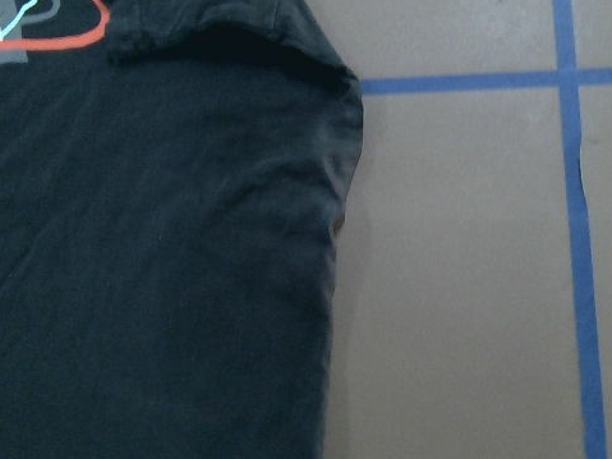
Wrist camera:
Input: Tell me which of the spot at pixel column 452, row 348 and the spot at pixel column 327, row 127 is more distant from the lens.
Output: the spot at pixel column 327, row 127
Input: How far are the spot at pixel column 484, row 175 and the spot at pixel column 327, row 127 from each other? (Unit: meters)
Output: 0.089 metres
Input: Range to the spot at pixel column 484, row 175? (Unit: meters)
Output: 0.302 metres
